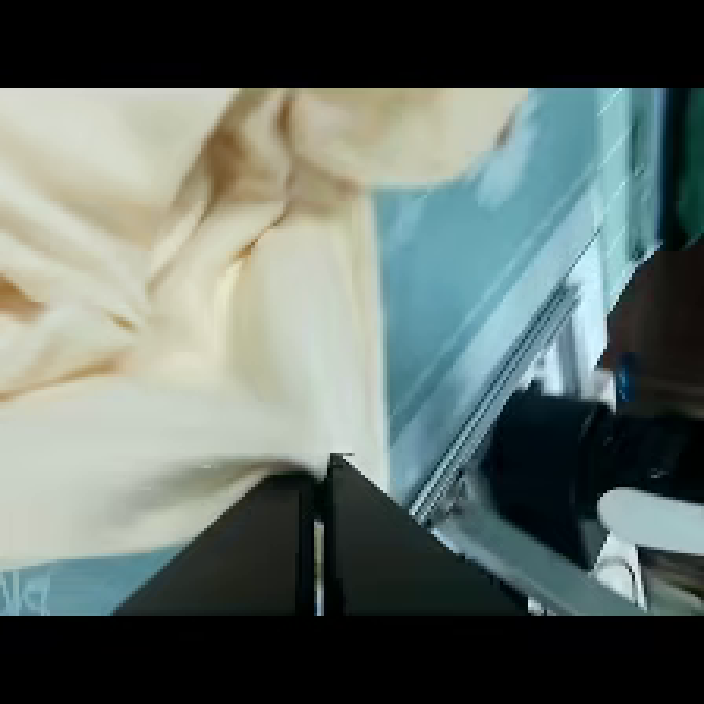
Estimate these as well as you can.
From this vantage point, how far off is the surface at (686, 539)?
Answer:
It's roughly 51.6 cm from the lens.
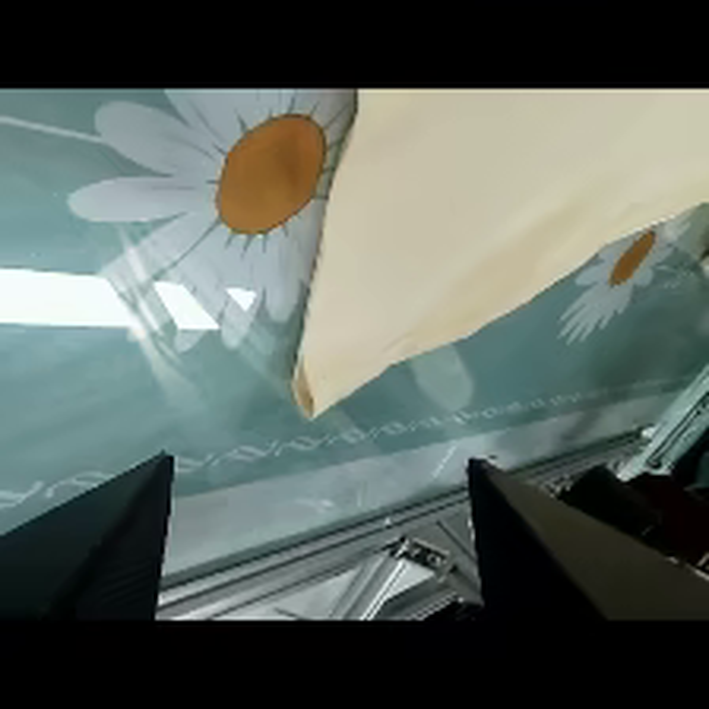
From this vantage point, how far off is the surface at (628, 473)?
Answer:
It's roughly 92.4 cm from the lens.
